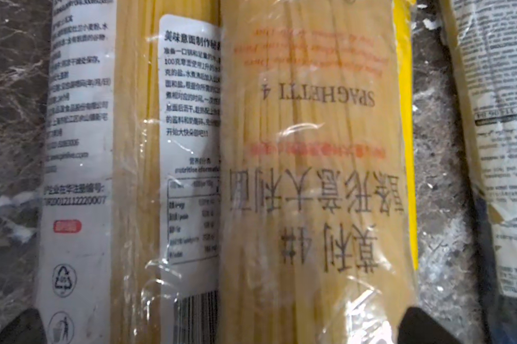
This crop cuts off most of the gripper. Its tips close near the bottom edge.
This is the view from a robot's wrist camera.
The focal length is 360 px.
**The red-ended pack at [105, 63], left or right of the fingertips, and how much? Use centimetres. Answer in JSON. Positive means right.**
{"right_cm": -4.3}

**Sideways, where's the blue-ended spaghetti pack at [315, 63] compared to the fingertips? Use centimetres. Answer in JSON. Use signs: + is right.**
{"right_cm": 3.8}

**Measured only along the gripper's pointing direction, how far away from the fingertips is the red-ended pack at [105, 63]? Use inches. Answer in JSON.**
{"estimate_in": 3.0}

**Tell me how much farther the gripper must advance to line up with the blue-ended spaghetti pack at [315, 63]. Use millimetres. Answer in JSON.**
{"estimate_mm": 69}

